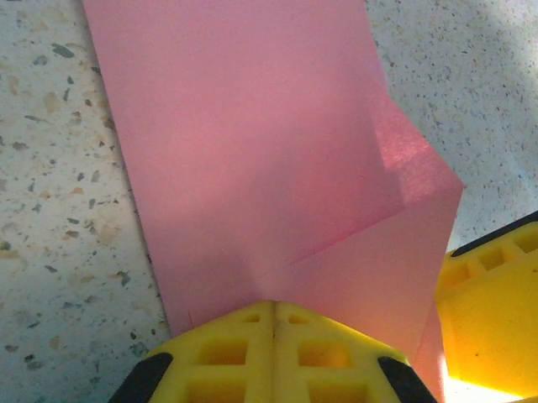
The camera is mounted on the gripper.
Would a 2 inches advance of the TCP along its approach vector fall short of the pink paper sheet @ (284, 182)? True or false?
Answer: false
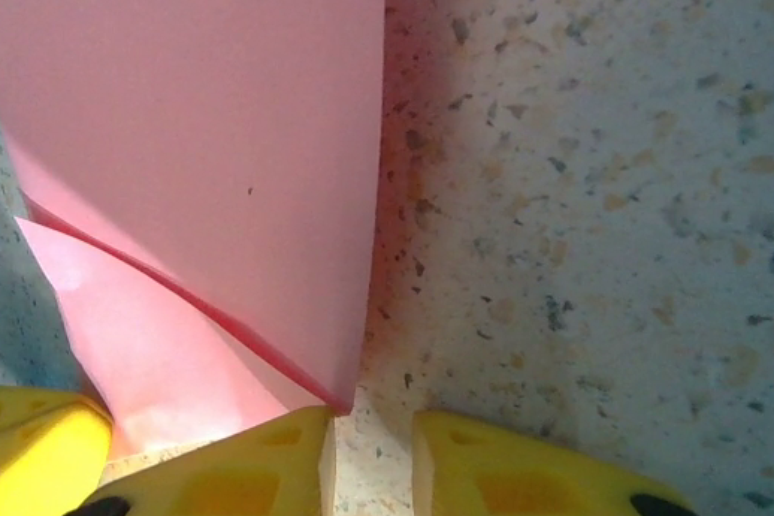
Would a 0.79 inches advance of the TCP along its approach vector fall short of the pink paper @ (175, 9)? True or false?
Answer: true
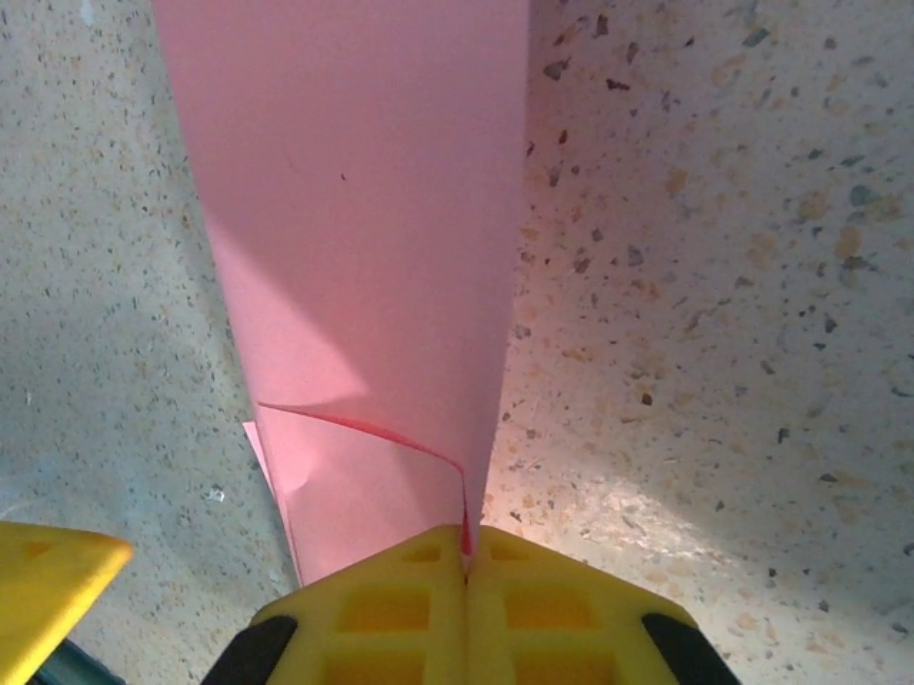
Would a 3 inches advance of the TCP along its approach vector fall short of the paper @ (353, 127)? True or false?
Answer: false
